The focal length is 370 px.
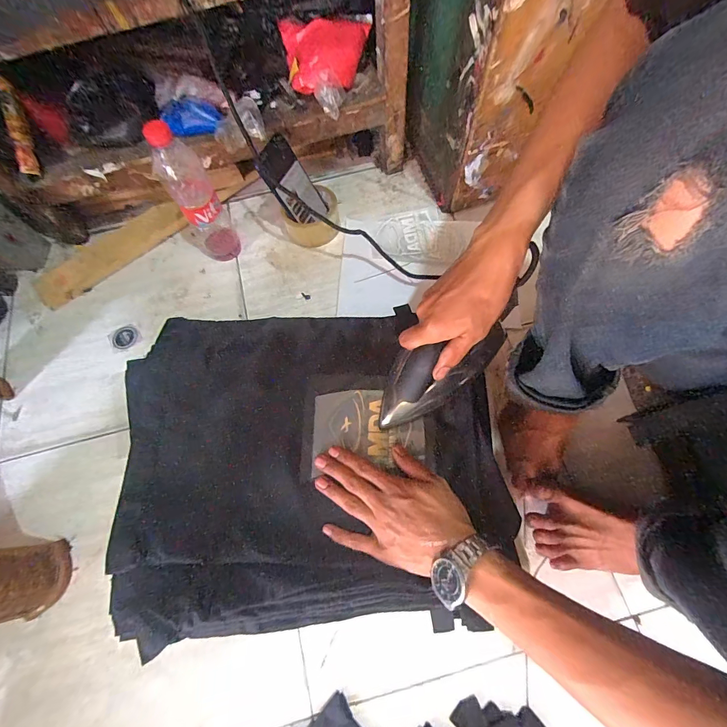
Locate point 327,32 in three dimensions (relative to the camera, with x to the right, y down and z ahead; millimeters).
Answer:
(-53, -487, 540)

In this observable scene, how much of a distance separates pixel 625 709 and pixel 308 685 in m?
0.343

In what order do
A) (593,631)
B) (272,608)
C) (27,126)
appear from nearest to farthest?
(593,631) → (272,608) → (27,126)

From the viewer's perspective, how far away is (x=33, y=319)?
0.607 metres

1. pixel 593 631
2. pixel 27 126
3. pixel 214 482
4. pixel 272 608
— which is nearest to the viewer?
pixel 593 631

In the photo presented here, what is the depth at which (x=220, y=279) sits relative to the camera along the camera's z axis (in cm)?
64.0

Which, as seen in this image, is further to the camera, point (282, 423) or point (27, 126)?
point (27, 126)

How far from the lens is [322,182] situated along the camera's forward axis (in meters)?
0.699

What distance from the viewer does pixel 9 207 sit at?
0.572 m

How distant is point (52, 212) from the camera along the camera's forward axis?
0.609m

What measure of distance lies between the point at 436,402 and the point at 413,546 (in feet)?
0.530

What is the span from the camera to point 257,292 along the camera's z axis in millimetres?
632

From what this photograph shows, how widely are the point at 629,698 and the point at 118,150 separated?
825 millimetres

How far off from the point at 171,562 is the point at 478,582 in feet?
0.979

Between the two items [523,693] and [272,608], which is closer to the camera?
[272,608]

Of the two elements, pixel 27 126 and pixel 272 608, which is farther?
pixel 27 126

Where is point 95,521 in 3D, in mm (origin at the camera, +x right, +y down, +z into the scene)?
(-365, 215, 499)

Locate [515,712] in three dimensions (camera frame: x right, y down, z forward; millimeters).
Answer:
(172, 395, 415)

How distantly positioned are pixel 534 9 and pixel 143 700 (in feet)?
2.920

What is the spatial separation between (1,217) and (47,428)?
0.340 m

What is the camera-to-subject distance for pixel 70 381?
22.76 inches

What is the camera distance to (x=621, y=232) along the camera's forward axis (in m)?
0.157

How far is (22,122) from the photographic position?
0.491 metres
